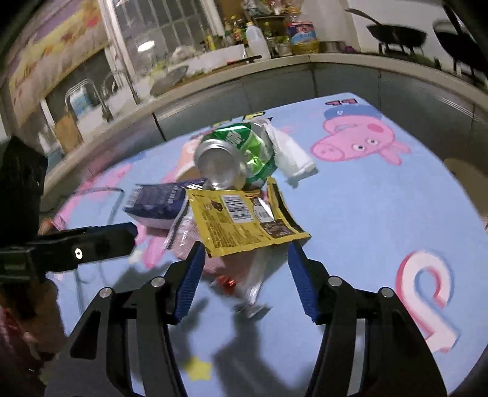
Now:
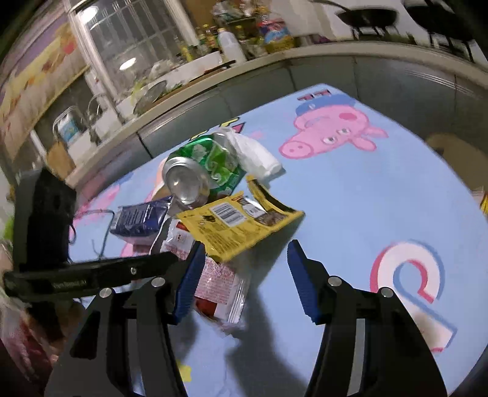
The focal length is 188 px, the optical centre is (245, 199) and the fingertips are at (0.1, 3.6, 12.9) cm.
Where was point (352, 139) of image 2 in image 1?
[379, 149]
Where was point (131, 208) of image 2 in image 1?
[152, 187]
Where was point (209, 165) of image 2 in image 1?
[244, 153]
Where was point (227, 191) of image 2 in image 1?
[260, 183]
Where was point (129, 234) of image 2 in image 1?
[148, 214]
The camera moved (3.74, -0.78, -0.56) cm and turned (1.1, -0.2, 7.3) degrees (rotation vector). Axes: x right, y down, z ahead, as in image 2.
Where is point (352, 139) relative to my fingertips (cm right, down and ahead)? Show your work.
Same point in image 1: (379, 149)
Lens distortion: too large to triangulate
Depth by eye ≈ 22.5 cm
Right of the camera ≈ 15.1 cm
Down from the camera ≈ -8.6 cm
From the fingertips = (right, down, depth) − fingertips = (15.1, -8.6, 22.5) − (0.1, 3.6, 12.9) = (15.0, -12.2, 9.6) cm
If I closed now, would that point be between the fingertips? no
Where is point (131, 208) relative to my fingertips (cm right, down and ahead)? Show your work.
Same point in image 1: (152, 187)
Lens distortion: too large to triangulate
Depth by eye ≈ 21.4 cm
Right of the camera ≈ -15.0 cm
Down from the camera ≈ 1.1 cm
From the fingertips = (right, down, depth) − fingertips = (-15.0, 1.1, 21.4) − (0.1, 3.6, 12.9) = (-15.1, -2.5, 8.5) cm
If I closed now, would that point be between the fingertips? no
